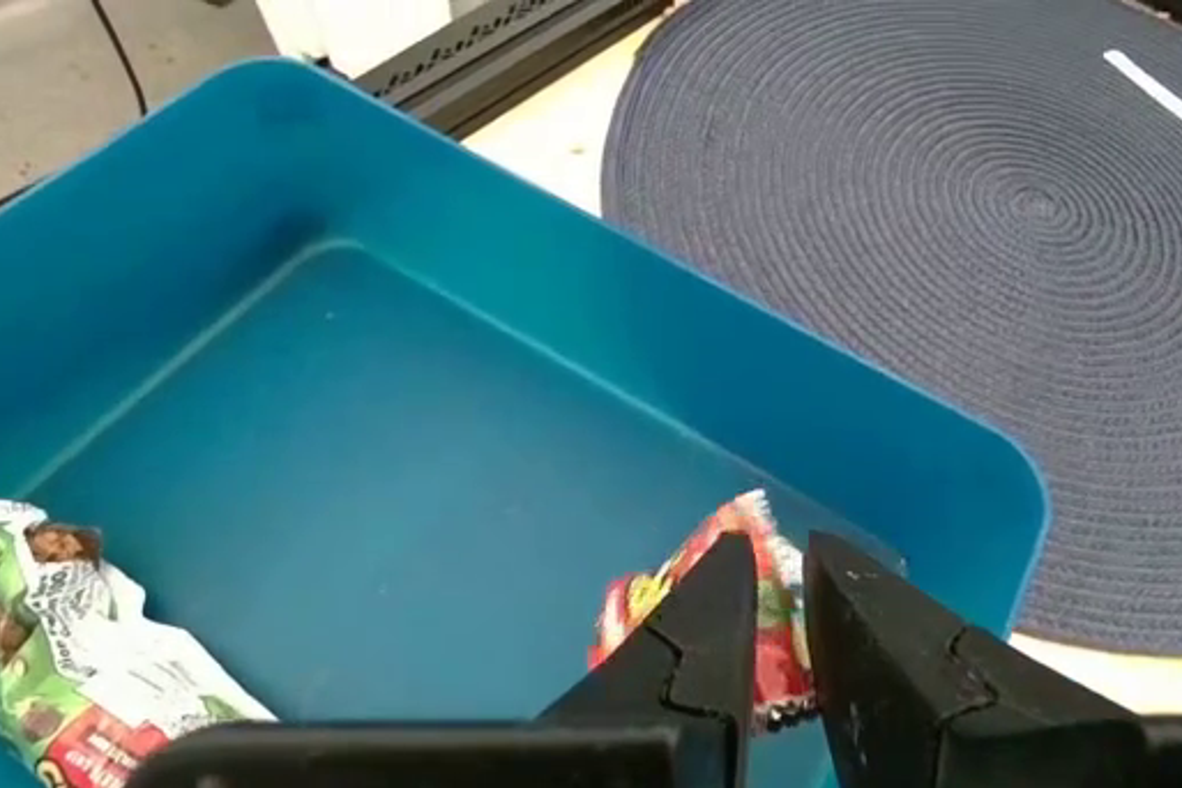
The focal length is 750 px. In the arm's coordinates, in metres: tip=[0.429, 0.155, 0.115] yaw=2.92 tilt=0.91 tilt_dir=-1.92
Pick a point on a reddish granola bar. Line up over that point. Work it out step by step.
Reddish granola bar: pixel (777, 655)
Spot straight below the gripper: (672, 709)
Error right in the picture: about 0.000 m
Error up in the picture: about -0.016 m (as if seen from straight overhead; perspective puts the point's pixel above the landing spot)
Picture right, in the arm's axes = (cos(yaw), sin(yaw)) = (cos(2.92), sin(2.92)) = (-0.976, 0.220)
Picture up, in the arm's axes = (-sin(yaw), cos(yaw)) = (-0.220, -0.976)
Move = error right * picture right + error up * picture up = 0.000 * (-0.976, 0.220) + (-0.016) * (-0.220, -0.976) = (0.004, 0.016) m
Target = tip + move = (0.429, 0.155) + (0.004, 0.016) = (0.433, 0.171) m
Distance to move = sqrt(0.004^2 + 0.016^2) = 0.016 m
Lined up already (within 0.02 m)? 0.016 < 0.02, so yes
